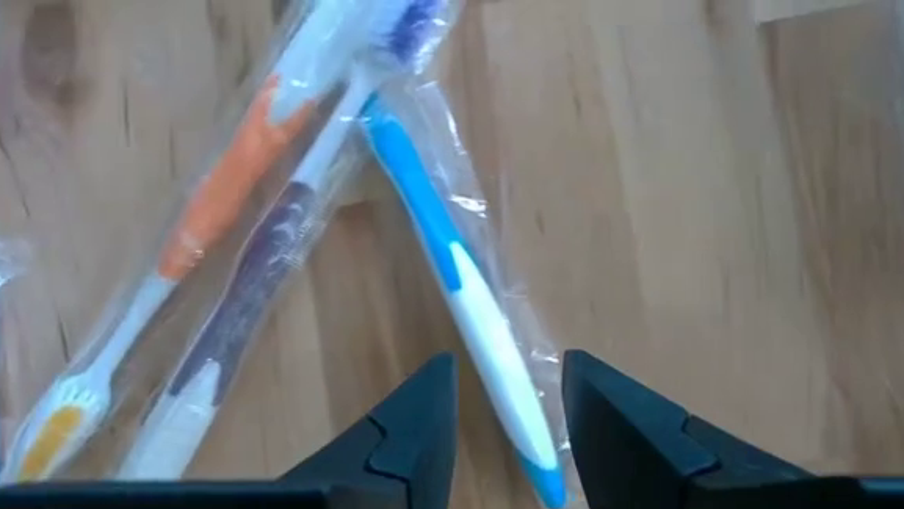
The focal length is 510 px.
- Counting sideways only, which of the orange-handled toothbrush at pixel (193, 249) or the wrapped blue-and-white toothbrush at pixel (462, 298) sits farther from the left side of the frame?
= the wrapped blue-and-white toothbrush
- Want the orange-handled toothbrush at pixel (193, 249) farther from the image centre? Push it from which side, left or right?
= right
